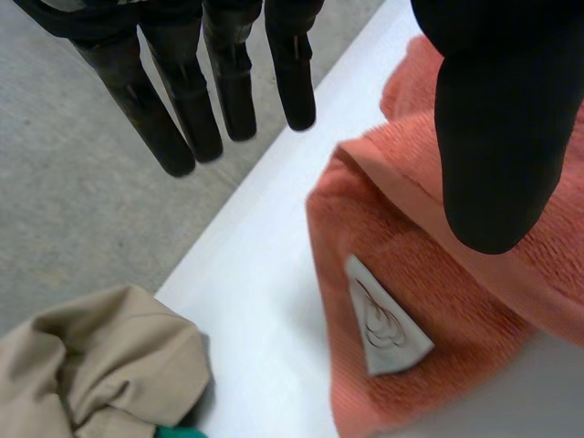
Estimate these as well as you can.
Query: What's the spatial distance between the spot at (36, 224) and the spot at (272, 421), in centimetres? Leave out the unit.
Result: 49.9
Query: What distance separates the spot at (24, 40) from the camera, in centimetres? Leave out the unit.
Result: 53.0
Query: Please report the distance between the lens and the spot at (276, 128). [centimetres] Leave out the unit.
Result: 72.0
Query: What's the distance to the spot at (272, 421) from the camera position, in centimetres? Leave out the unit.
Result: 28.1
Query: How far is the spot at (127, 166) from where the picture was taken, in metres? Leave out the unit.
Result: 0.608
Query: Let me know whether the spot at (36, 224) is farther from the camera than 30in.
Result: no
